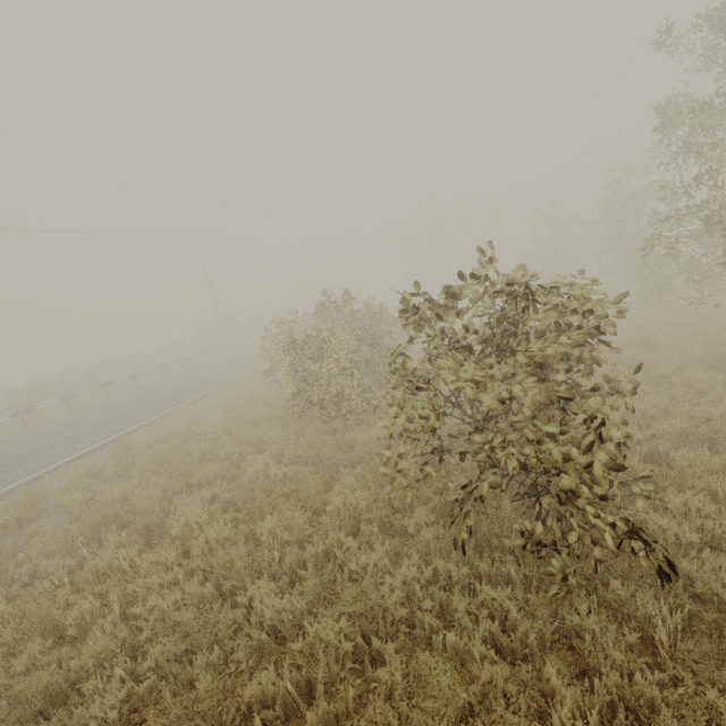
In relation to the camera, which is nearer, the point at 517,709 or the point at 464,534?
the point at 517,709

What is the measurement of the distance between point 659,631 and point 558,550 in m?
0.95

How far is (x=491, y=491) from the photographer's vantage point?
5.89 metres

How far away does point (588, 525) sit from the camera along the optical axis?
3.57 m

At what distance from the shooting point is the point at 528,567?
420cm

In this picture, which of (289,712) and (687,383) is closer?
(289,712)

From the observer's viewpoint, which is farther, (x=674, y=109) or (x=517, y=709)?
(x=674, y=109)

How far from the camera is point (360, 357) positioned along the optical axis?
10688 millimetres

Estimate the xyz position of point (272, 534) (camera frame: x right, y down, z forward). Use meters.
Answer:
(-1.39, 2.64, 5.59)

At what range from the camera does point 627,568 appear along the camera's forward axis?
3.90 m

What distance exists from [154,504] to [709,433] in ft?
32.3

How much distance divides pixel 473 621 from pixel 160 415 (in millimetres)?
13774

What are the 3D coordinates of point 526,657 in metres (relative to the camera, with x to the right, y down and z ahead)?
(1.60, 2.88, 3.55)

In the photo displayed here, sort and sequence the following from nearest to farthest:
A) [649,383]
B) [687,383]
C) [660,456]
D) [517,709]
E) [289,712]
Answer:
1. [517,709]
2. [289,712]
3. [660,456]
4. [687,383]
5. [649,383]

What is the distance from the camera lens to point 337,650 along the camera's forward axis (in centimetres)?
374

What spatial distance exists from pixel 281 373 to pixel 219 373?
39.9 ft

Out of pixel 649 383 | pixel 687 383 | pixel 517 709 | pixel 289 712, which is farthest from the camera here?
pixel 649 383

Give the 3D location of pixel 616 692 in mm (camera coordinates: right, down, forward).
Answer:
(2076, 2699, 2973)

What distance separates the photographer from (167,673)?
397cm

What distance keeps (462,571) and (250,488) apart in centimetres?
444

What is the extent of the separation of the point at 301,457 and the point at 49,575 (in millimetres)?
4389

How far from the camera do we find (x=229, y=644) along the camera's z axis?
155 inches
